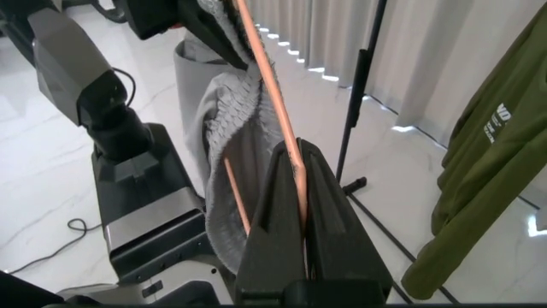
Need the closer of the point at <75, 76> and the point at <331, 130> to the camera.
Answer: It's the point at <75, 76>.
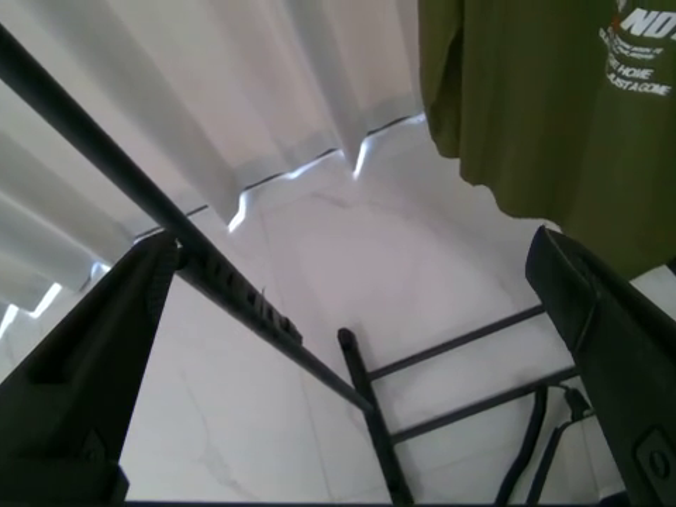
Need the closer of the point at <168, 93> and the point at <249, 299> to the camera.
Answer: It's the point at <249, 299>.
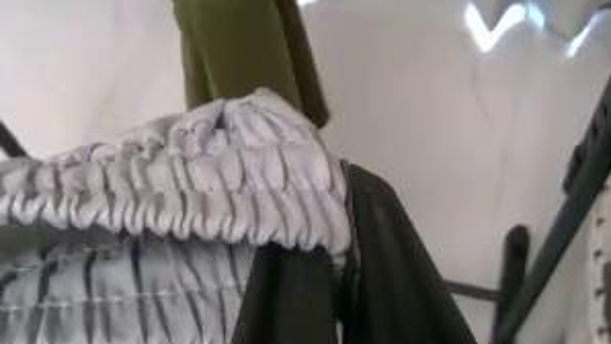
Need the closer of the point at <589, 164> and the point at <482, 140> to the camera.
Answer: It's the point at <589, 164>.
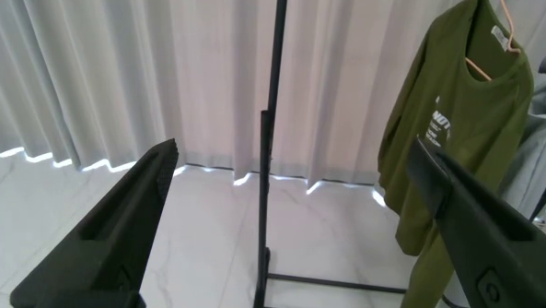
Need the closer of the point at <95, 59> and the point at <329, 159> to the camera.
Answer: It's the point at <95, 59>.
